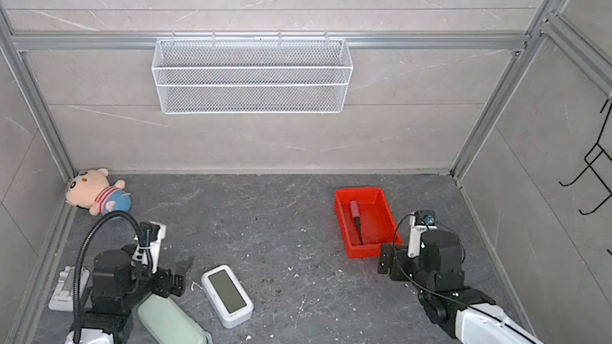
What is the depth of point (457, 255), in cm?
66.1
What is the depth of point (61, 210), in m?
1.212
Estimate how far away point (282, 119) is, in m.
1.134
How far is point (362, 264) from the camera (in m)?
1.034
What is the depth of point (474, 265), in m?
1.038
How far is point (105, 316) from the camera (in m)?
0.648
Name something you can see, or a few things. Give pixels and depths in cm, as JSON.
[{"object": "white wire mesh basket", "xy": [187, 82], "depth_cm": 90.2}]
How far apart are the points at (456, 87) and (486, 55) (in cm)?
9.8
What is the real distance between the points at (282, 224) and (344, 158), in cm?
29.9
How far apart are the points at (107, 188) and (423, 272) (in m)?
0.811
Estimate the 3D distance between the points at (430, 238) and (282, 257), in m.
0.425
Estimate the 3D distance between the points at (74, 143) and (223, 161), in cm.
44.0
